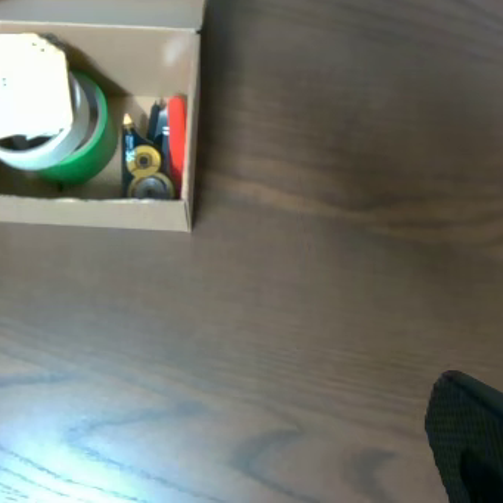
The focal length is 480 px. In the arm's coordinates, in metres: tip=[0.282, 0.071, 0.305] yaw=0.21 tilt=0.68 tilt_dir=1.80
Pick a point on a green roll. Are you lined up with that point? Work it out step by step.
Green roll: at (78, 168)
Where the gripper would land if it went straight down: (203, 369)
Error right in the picture ≈ -0.106 m
Error up in the picture ≈ 0.163 m
Picture right, in the arm's axes = (cos(yaw), sin(yaw)) = (cos(0.21), sin(0.21)) = (0.978, 0.208)
Picture up, in the arm's axes = (-sin(yaw), cos(yaw)) = (-0.208, 0.978)
Move = error right × picture right + error up × picture up = -0.106 × (0.978, 0.208) + 0.163 × (-0.208, 0.978) = (-0.138, 0.137) m
New position = tip + move = (0.282, 0.071) + (-0.138, 0.137) = (0.144, 0.208) m
Distance to move = √((-0.138)² + 0.137²) = 0.194 m
Lined up (within 0.02 m)? 0.194 ≥ 0.02, so no
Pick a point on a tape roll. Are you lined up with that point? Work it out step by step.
Tape roll: at (40, 157)
Where the gripper would land if it went straight down: (203, 369)
Error right in the picture ≈ -0.125 m
Error up in the picture ≈ 0.157 m
Picture right, in the arm's axes = (cos(yaw), sin(yaw)) = (cos(0.21), sin(0.21)) = (0.978, 0.208)
Picture up, in the arm's axes = (-sin(yaw), cos(yaw)) = (-0.208, 0.978)
Move = error right × picture right + error up × picture up = -0.125 × (0.978, 0.208) + 0.157 × (-0.208, 0.978) = (-0.155, 0.128) m
New position = tip + move = (0.282, 0.071) + (-0.155, 0.128) = (0.127, 0.199) m
Distance to move = √((-0.155)² + 0.128²) = 0.201 m
Lined up (within 0.02 m)? 0.201 ≥ 0.02, so no
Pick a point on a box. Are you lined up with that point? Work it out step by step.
Box: at (129, 31)
Where the gripper would land if it went straight down: (203, 369)
Error right in the picture ≈ -0.058 m
Error up in the picture ≈ 0.251 m
Picture right, in the arm's axes = (cos(yaw), sin(yaw)) = (cos(0.21), sin(0.21)) = (0.978, 0.208)
Picture up, in the arm's axes = (-sin(yaw), cos(yaw)) = (-0.208, 0.978)
Move = error right × picture right + error up × picture up = -0.058 × (0.978, 0.208) + 0.251 × (-0.208, 0.978) = (-0.109, 0.233) m
New position = tip + move = (0.282, 0.071) + (-0.109, 0.233) = (0.173, 0.304) m
Distance to move = √((-0.109)² + 0.233²) = 0.257 m
Lined up (within 0.02 m)? 0.257 ≥ 0.02, so no
